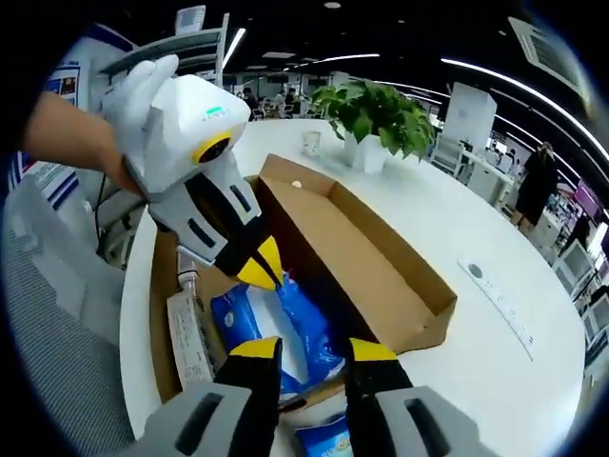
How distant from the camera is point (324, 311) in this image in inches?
6.81

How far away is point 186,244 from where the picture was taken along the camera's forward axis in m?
0.120

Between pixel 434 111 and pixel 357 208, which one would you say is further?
pixel 434 111

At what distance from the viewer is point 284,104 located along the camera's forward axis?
455.4 cm

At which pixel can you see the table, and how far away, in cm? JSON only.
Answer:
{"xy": [476, 219], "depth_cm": 48.4}

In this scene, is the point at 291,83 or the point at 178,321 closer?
the point at 178,321

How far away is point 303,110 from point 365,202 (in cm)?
553.2

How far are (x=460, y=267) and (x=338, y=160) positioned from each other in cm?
51.5

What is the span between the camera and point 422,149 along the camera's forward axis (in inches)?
17.98

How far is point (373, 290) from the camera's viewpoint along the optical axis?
182 mm

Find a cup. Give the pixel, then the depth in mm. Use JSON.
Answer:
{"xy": [311, 143], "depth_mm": 631}

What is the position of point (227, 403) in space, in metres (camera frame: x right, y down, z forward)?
(-0.027, 0.050, 0.045)

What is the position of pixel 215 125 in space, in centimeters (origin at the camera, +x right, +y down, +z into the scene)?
(-4.7, -5.8, 7.6)

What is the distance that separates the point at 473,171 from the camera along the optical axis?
6.703ft

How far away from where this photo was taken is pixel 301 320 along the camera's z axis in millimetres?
161

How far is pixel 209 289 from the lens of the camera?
9.17 inches

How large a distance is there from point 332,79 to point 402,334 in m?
7.277

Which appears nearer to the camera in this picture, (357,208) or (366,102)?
(357,208)

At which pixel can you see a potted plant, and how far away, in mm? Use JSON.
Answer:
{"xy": [376, 114], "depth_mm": 435}

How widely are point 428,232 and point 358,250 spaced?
0.239 metres

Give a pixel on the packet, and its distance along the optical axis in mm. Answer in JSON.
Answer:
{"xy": [290, 328], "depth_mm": 160}

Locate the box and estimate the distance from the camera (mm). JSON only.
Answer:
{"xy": [160, 305], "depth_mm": 137}
